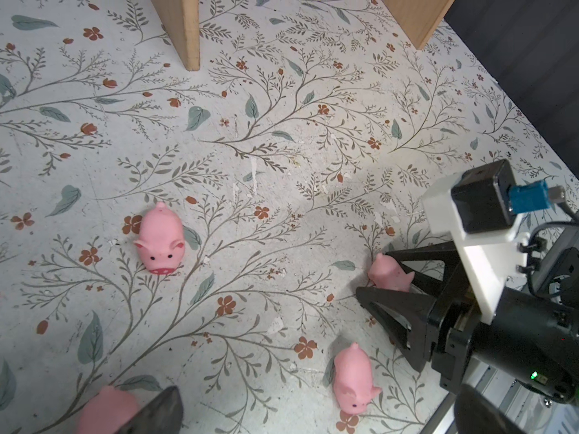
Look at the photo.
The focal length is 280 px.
- What's the forward offset of the pig located at (161, 236) from the fingertips along the tool axis?
- 12.2cm
- With depth held fixed, what translation aligns the gripper with the pig located at (161, 236)?
- Left by 11.3cm and up by 0.2cm
